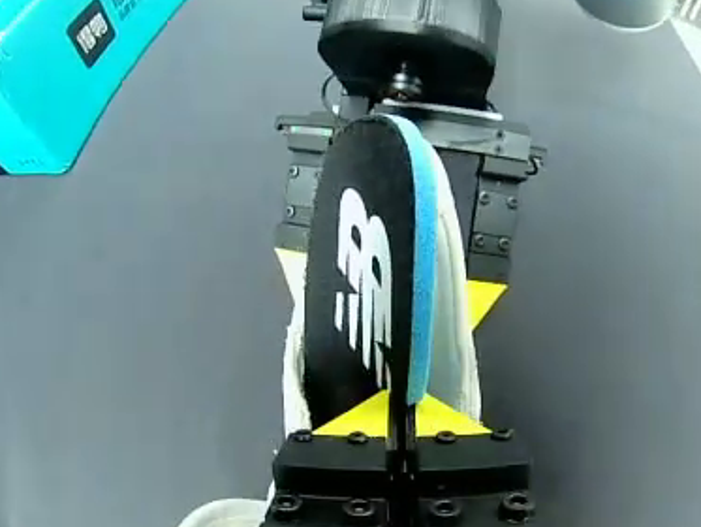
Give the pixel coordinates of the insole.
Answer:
(373, 273)

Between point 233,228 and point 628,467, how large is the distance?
12.26 inches

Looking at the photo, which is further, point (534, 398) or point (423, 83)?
point (534, 398)

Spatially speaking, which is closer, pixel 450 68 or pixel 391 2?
pixel 391 2

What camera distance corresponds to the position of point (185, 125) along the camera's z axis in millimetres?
321

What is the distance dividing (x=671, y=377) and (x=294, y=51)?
16.64 inches

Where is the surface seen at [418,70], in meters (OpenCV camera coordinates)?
(0.023, -0.070, 0.131)

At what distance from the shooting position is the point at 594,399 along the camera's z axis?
0.661 feet

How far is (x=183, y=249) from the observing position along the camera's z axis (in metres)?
0.272

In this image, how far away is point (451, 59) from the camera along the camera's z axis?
0.389 ft

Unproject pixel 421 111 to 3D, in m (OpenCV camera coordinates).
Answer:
(0.031, -0.069, 0.169)

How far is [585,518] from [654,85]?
1.344 ft

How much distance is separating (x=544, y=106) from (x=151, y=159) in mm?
345

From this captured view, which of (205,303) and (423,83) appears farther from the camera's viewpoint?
(205,303)

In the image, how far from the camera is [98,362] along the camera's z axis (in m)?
0.245

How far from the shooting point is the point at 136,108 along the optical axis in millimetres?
342

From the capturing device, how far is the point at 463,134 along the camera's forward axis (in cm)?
16.7

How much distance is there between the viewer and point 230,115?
12.52 inches
